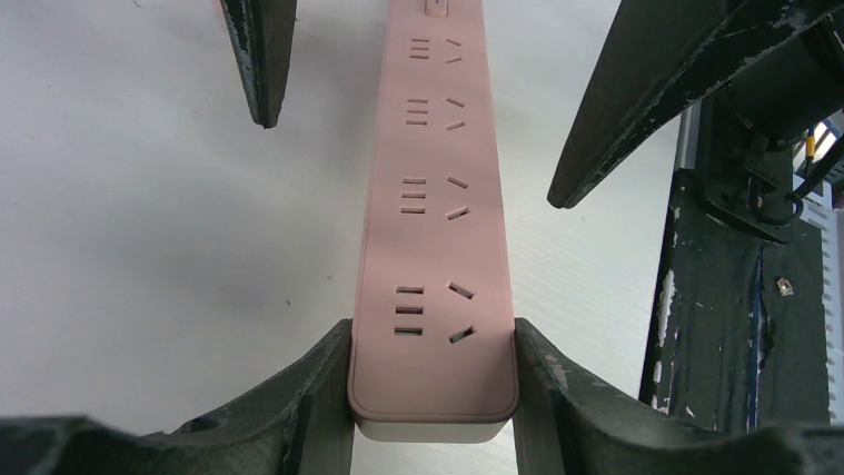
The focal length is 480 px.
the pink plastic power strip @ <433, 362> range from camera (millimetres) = 121
